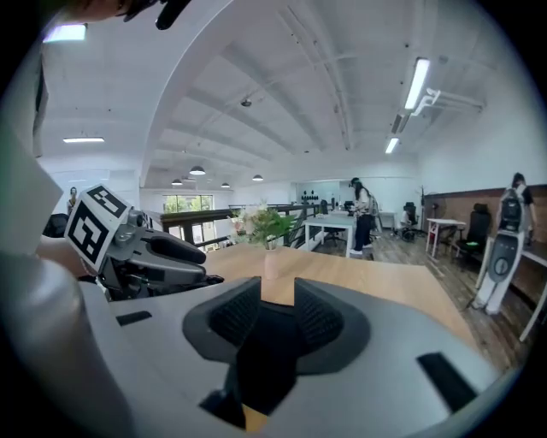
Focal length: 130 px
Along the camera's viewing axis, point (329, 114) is 9 ft out.
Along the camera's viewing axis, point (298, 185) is 18 ft out.
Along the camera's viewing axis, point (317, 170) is 17 ft out.
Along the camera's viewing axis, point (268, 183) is 19 ft out.
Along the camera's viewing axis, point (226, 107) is 9 ft out.
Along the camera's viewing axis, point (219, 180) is 19 ft out.
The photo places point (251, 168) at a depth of 19 ft.
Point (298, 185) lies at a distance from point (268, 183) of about 4 ft.
